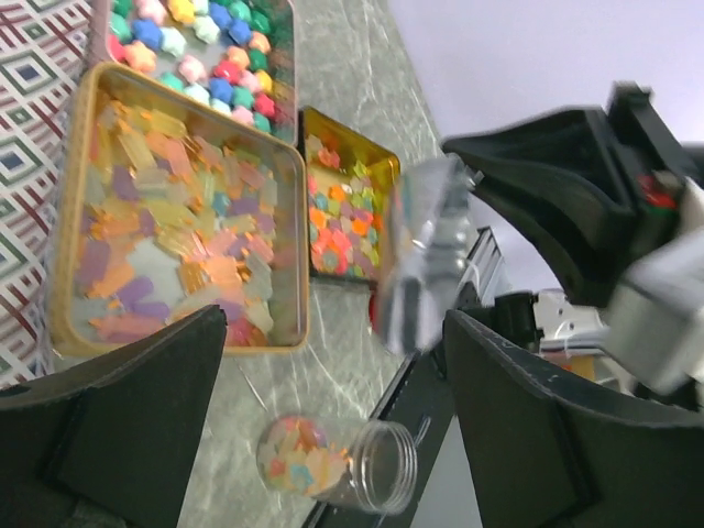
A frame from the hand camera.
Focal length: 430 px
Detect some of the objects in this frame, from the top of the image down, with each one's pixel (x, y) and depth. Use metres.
- clear plastic tray: [282, 68]; 0.437 m
- black plastic tray: [377, 155]; 0.534 m
- beige plastic tray: [288, 304]; 0.380 m
- clear plastic tray: [76, 308]; 0.269 m
- clear plastic jar: [371, 465]; 0.313 m

